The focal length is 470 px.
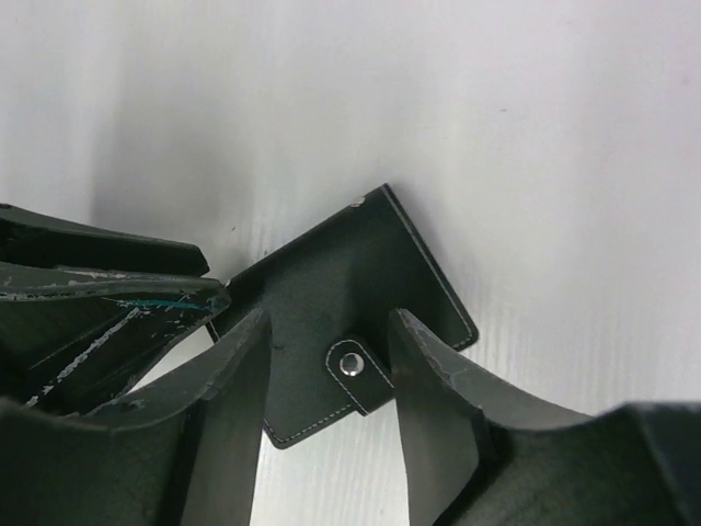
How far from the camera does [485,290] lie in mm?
215

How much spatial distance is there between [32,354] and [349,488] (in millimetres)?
147

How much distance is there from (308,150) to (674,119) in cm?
16.1

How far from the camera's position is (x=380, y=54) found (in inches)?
8.79

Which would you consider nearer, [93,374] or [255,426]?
[255,426]

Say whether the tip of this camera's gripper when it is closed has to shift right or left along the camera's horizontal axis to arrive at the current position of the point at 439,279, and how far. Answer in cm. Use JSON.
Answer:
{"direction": "right", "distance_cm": 4.5}

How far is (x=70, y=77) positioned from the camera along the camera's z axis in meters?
0.243

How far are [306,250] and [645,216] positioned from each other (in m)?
0.148

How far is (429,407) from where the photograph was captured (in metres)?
0.092

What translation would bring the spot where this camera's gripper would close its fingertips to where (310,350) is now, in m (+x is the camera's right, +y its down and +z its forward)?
(-0.011, 0.021, 0.058)

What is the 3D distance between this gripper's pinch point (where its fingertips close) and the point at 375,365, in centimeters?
5.7

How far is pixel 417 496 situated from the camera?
0.107 meters

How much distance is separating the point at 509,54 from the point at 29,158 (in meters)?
0.248

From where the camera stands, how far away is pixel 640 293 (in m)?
0.207

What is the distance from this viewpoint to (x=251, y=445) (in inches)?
4.56

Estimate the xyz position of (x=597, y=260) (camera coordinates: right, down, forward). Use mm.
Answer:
(108, -1, 210)

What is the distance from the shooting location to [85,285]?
0.480ft

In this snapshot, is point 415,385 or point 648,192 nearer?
point 415,385

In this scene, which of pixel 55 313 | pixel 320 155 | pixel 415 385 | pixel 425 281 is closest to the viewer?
pixel 415 385

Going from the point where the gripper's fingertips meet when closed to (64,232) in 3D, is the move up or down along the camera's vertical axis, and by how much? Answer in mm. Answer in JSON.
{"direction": "up", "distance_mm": 28}

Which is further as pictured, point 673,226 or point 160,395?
point 673,226

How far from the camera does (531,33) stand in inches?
8.48

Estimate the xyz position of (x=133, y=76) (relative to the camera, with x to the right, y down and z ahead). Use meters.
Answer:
(-0.112, -0.096, 0.238)

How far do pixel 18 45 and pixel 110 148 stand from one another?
81mm

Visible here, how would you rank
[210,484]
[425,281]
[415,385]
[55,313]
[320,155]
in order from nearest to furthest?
[210,484], [415,385], [55,313], [425,281], [320,155]

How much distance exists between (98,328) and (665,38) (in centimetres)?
25.7

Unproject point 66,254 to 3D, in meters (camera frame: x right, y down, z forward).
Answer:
(-0.106, -0.003, 0.172)
